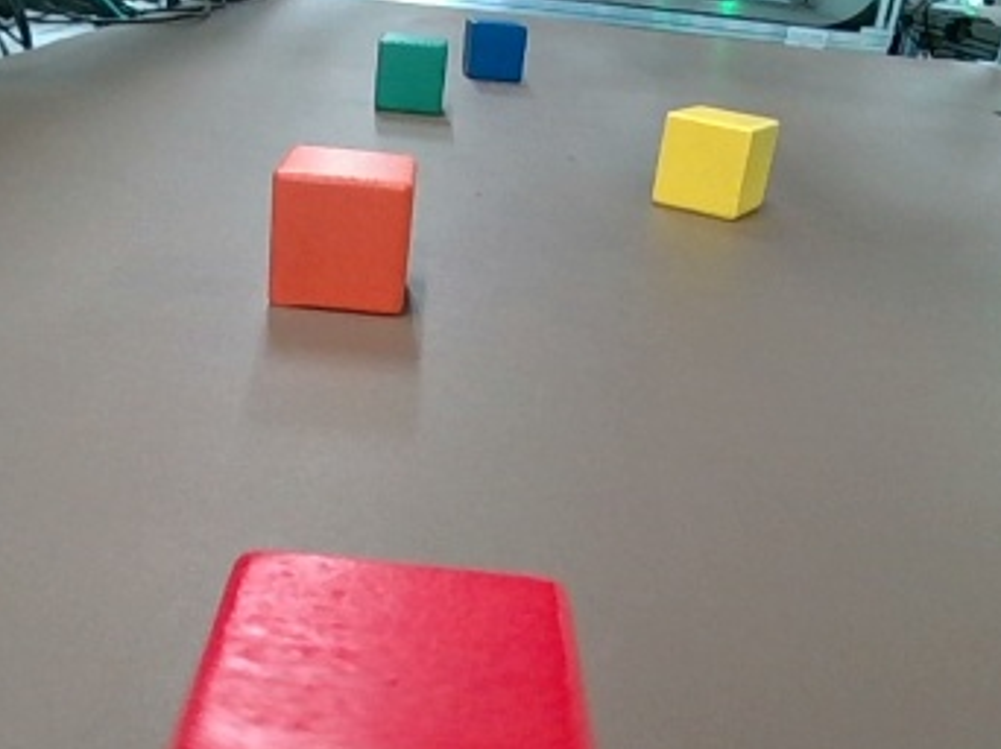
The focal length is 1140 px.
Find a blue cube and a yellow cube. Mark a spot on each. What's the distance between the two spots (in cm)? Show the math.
Blue cube: pixel (496, 42), depth ≈ 102.8 cm
Yellow cube: pixel (718, 153), depth ≈ 59.8 cm
Offset in the image plane ≈ 23.4 cm
Depth offset = 102.8 - 59.8 = 43.0 cm
Straight-line distance = sqrt(offset in the image plane^2 + depth offset^2) = sqrt(23.4^2 + 43.0^2) = 49.0 cm
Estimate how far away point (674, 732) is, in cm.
21.6
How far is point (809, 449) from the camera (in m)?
0.344
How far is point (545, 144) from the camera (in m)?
0.760
